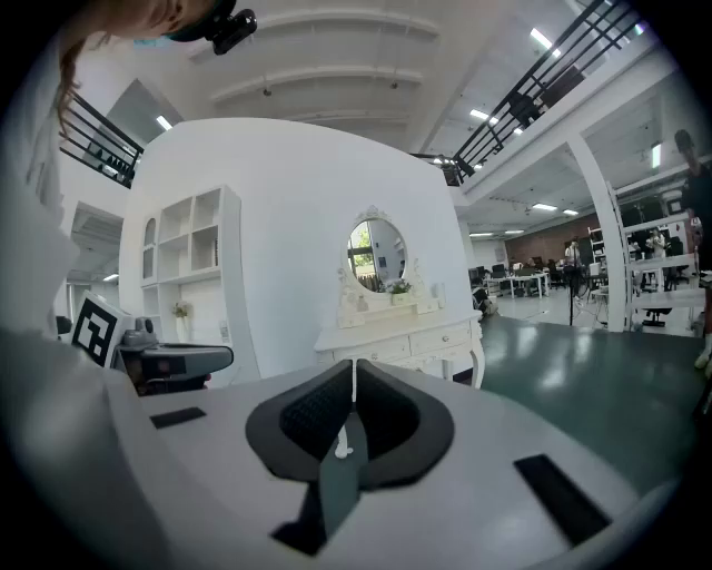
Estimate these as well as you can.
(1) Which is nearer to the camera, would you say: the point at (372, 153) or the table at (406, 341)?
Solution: table at (406, 341)
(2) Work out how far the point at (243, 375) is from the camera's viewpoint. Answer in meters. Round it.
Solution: 0.90
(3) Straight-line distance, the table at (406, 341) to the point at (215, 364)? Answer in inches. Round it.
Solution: 33
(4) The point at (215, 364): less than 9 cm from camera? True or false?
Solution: false
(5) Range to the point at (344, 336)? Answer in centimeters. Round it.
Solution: 91
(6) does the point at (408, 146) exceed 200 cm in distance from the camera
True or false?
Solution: true
